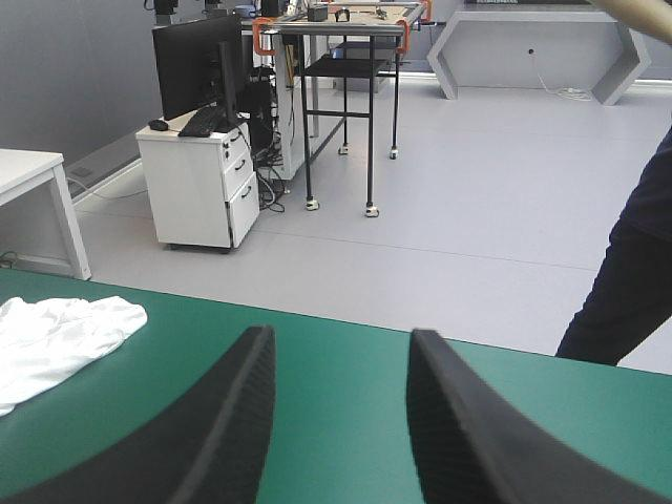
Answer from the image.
How distant is the spot at (175, 131) from the spot at (181, 78)? Use m. Use a full sentence. The distance from the spot at (181, 78) to the spot at (175, 131) is 0.3 m.
Give the depth of the spot at (512, 252) relative to the camera. Use m. Use a full sentence. The camera is separated from the spot at (512, 252) by 2.6 m.
Tell me the distance between the camera and the spot at (463, 65). Use m. Use a full sentence. The estimated depth of the spot at (463, 65) from the camera is 5.0 m.
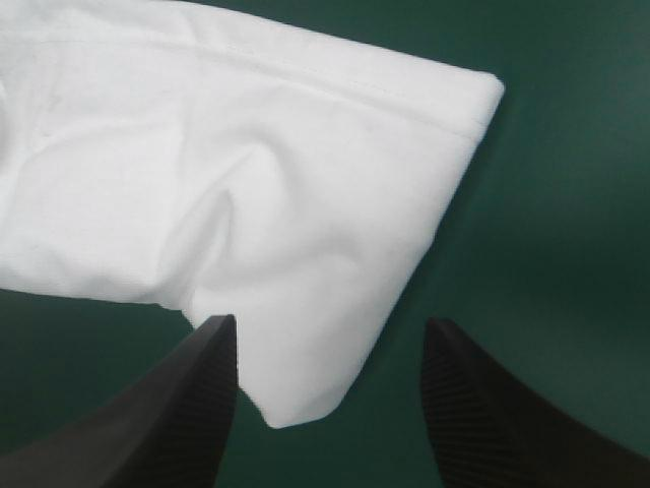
How distant is the spot at (73, 468) from the spot at (447, 56)? Use m. Use a full sentence. The distance from the spot at (447, 56) to the spot at (73, 468) is 0.2 m.
Give the depth of the spot at (447, 56) relative to the camera. Use m. Use a full sentence. The camera is separated from the spot at (447, 56) by 0.2 m.
Tell me the distance between the camera and the spot at (450, 450). Use m. Use a full sentence. The estimated depth of the spot at (450, 450) from the camera is 0.1 m.
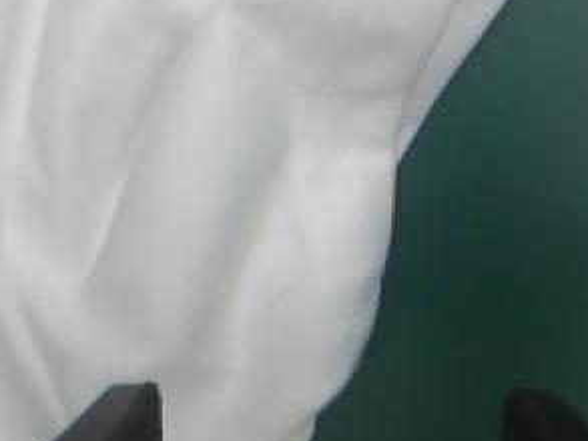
Give the depth of the spot at (398, 111) relative to the camera. Use m. Use a full sentence. The camera is separated from the spot at (398, 111) by 0.2 m.
Tell me the distance between the camera and the spot at (25, 173). Use m. Use a full sentence. The estimated depth of the spot at (25, 173) from the camera is 0.2 m.
